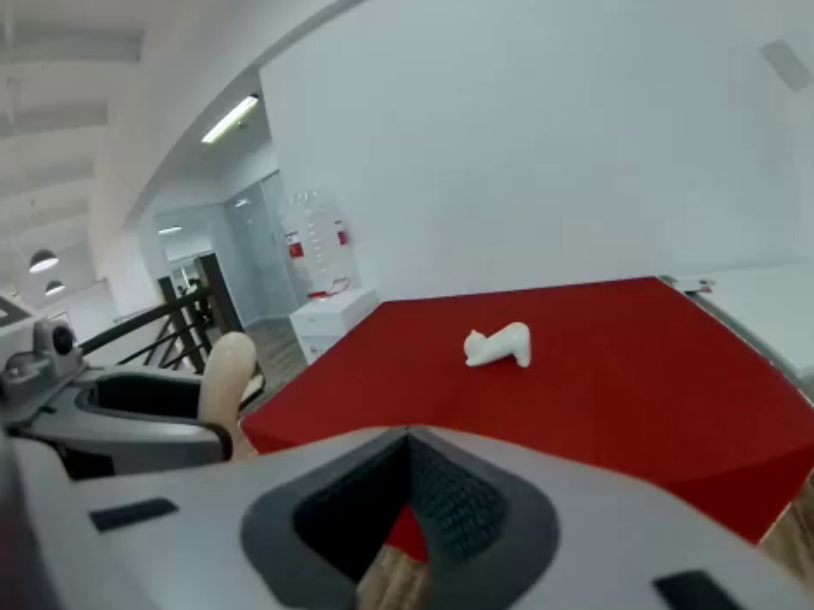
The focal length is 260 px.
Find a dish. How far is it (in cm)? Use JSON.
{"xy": [500, 348], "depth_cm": 57.3}
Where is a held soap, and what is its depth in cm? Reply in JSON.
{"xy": [228, 376], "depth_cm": 13.0}
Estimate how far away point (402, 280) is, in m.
1.138
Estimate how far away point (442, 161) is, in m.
0.905
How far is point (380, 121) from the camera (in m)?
0.925
